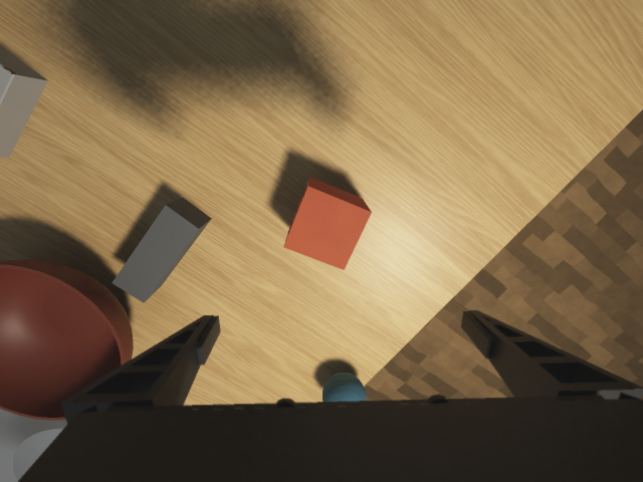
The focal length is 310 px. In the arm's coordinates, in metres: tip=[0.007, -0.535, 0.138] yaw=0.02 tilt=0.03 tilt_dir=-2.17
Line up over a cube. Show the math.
Cube: pixel (328, 224)
Spot straight below the gripper: (331, 235)
Offset right in the picture ≈ -0.003 m
Offset up in the picture ≈ 0.009 m
Picture right, in the arm's axes = (cos(yaw), sin(yaw)) = (cos(0.02), sin(0.02)) = (1.000, 0.020)
Picture up, in the arm's axes = (-sin(yaw), cos(yaw)) = (-0.020, 1.000)
Move = offset right * picture right + offset up * picture up = -0.003 * (1.000, 0.020) + 0.009 * (-0.020, 1.000) = (-0.003, 0.009) m
Target = tip + move = (0.007, -0.535) + (-0.003, 0.009) = (0.004, -0.526) m
Length of the move = sqrt((-0.003)^2 + 0.009^2) = 0.009 m
Lined up already (within 0.02 m)? 0.009 < 0.02, so yes
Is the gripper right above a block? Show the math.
Block: pixel (161, 249)
Spot straight below the gripper: (331, 235)
Offset right in the picture ≈ -0.132 m
Offset up in the picture ≈ -0.015 m
Picture right, in the arm's axes = (cos(yaw), sin(yaw)) = (cos(0.02), sin(0.02)) = (1.000, 0.020)
Picture up, in the arm's axes = (-sin(yaw), cos(yaw)) = (-0.020, 1.000)
Move = offset right * picture right + offset up * picture up = -0.132 * (1.000, 0.020) + (-0.015) * (-0.020, 1.000) = (-0.132, -0.018) m
Target = tip + move = (0.007, -0.535) + (-0.132, -0.018) = (-0.125, -0.553) m
Length of the move = sqrt((-0.132)^2 + (-0.018)^2) = 0.133 m
Lined up (within 0.02 m)? 0.133 >= 0.02, so no
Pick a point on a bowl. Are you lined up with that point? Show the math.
Bowl: pixel (55, 335)
Spot straight below the gripper: (331, 235)
Offset right in the picture ≈ -0.262 m
Offset up in the picture ≈ -0.113 m
Picture right, in the arm's axes = (cos(yaw), sin(yaw)) = (cos(0.02), sin(0.02)) = (1.000, 0.020)
Picture up, in the arm's axes = (-sin(yaw), cos(yaw)) = (-0.020, 1.000)
Move = offset right * picture right + offset up * picture up = -0.262 * (1.000, 0.020) + (-0.113) * (-0.020, 1.000) = (-0.260, -0.118) m
Target = tip + move = (0.007, -0.535) + (-0.260, -0.118) = (-0.253, -0.653) m
Length of the move = sqrt((-0.260)^2 + (-0.118)^2) = 0.286 m
Lined up (within 0.02 m)? 0.286 >= 0.02, so no
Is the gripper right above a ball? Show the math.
Ball: pixel (344, 389)
Spot straight below the gripper: (331, 235)
Offset right in the picture ≈ 0.013 m
Offset up in the picture ≈ -0.154 m
Picture right, in the arm's axes = (cos(yaw), sin(yaw)) = (cos(0.02), sin(0.02)) = (1.000, 0.020)
Picture up, in the arm's axes = (-sin(yaw), cos(yaw)) = (-0.020, 1.000)
Move = offset right * picture right + offset up * picture up = 0.013 * (1.000, 0.020) + (-0.154) * (-0.020, 1.000) = (0.016, -0.154) m
Target = tip + move = (0.007, -0.535) + (0.016, -0.154) = (0.023, -0.689) m
Length of the move = sqrt(0.016^2 + (-0.154)^2) = 0.155 m
Lined up (within 0.02 m)? 0.155 >= 0.02, so no
